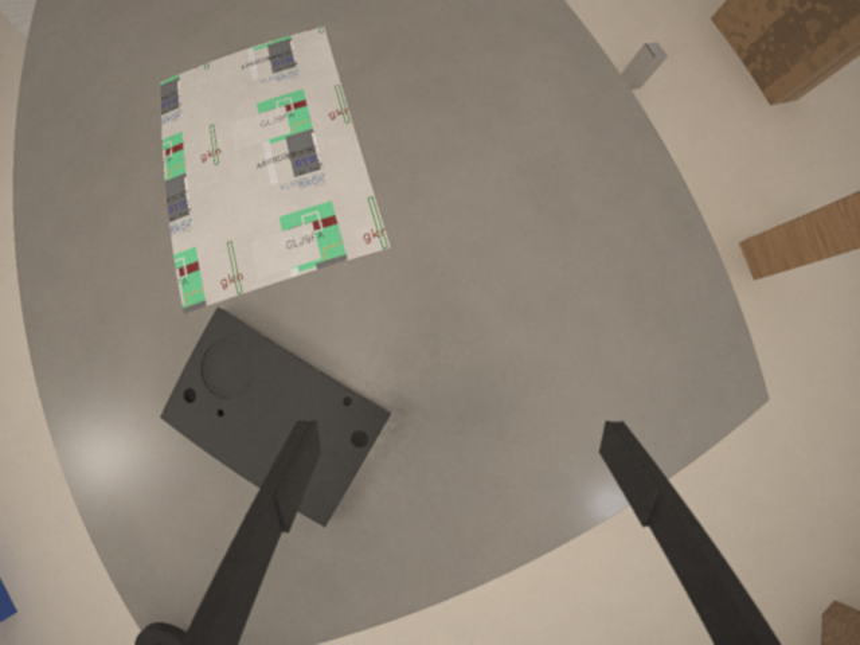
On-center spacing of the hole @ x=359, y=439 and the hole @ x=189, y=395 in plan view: 0.160 m
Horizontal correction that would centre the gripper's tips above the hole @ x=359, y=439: 0.061 m
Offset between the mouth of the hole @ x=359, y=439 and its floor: 0.011 m
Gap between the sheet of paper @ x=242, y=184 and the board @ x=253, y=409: 0.009 m
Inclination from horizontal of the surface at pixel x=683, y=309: 0°
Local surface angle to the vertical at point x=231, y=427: 90°
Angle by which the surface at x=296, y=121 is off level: 0°
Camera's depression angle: 82°
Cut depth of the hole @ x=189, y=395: 0.014 m
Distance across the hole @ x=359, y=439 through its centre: 0.015 m
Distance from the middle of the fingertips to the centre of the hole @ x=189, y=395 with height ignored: 0.205 m
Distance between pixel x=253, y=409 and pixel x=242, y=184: 0.219 m
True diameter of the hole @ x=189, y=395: 0.014 m
